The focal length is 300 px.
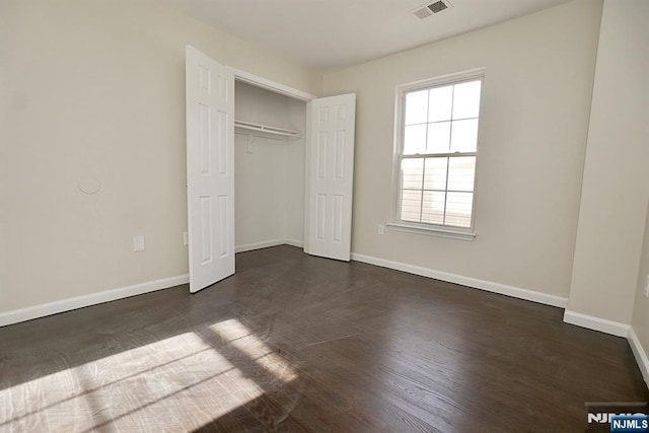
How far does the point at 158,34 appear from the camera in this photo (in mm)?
2727

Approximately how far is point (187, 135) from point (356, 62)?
2450 mm

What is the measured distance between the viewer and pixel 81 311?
7.78 ft

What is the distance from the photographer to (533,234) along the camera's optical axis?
282cm

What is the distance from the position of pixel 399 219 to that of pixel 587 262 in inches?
73.7

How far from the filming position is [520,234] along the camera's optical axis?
2889 mm

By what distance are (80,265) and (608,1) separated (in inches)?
178

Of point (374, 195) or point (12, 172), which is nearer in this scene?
point (12, 172)

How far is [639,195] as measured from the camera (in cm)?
211

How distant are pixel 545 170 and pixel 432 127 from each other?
1232 millimetres

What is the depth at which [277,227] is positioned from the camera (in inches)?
204

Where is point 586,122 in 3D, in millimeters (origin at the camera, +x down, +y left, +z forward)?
(-800, -2223, 2521)

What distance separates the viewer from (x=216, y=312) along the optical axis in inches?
95.8

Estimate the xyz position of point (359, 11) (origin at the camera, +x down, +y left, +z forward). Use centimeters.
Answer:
(-189, -32, 275)

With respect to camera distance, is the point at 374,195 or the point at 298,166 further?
the point at 298,166

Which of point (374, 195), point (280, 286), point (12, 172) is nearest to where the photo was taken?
point (12, 172)

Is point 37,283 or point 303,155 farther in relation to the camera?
point 303,155

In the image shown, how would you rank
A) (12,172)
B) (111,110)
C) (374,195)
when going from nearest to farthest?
(12,172) < (111,110) < (374,195)

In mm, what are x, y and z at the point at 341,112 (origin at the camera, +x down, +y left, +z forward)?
(-1416, -227, 4031)

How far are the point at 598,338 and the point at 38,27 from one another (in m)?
4.63

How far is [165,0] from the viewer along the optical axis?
2670 mm

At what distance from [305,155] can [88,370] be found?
375 cm

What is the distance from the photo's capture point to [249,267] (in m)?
3.77
